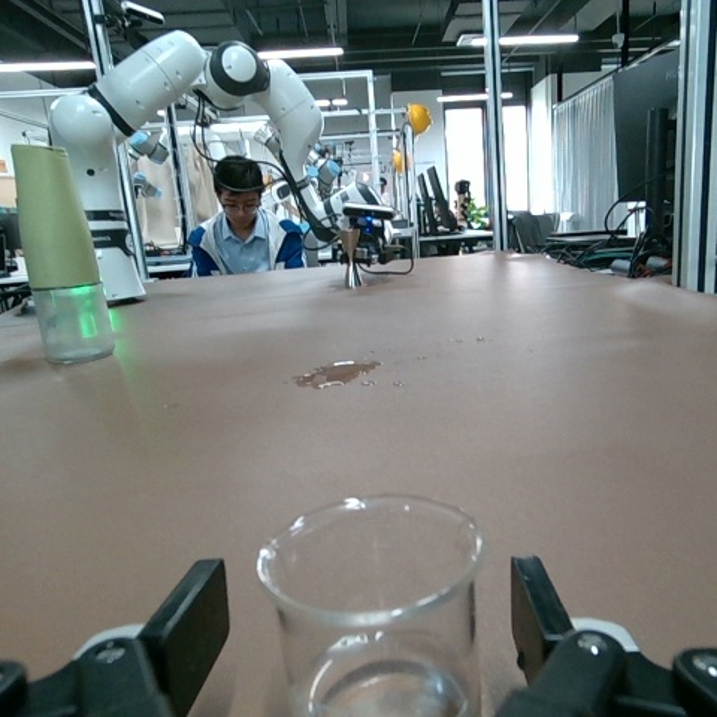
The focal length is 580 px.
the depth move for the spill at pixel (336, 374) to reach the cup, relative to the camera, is closer
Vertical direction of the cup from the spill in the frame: down
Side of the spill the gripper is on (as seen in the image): right
